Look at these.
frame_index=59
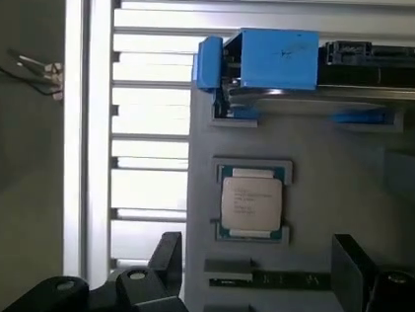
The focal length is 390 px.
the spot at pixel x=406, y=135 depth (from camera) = 27.6 centimeters
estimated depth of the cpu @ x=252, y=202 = 27.6 centimeters
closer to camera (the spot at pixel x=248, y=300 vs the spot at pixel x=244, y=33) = The spot at pixel x=244, y=33
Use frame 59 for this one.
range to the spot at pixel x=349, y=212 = 28.5 centimeters
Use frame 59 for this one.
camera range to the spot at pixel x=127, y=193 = 30.3 centimeters
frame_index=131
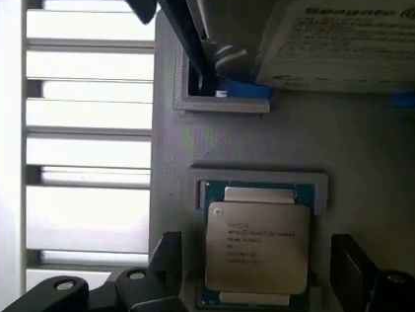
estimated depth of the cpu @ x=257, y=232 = 15.9 centimeters
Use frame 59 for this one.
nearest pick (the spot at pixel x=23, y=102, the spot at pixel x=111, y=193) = The spot at pixel x=111, y=193
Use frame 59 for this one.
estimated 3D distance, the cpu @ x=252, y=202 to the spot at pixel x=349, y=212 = 7.5 centimeters
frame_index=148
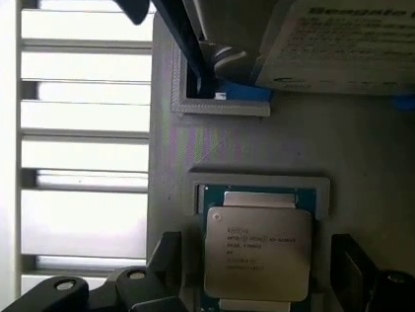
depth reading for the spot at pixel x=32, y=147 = 17.9 centimeters
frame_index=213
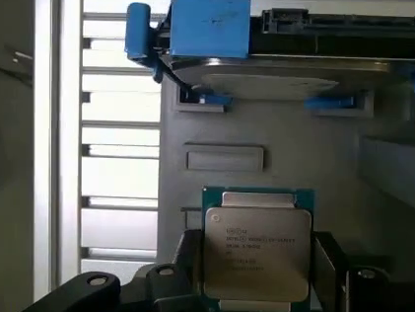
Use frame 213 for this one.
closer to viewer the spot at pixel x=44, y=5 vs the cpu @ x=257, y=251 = The cpu @ x=257, y=251
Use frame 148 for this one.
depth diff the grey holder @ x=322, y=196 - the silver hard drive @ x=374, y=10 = 10.7 centimeters
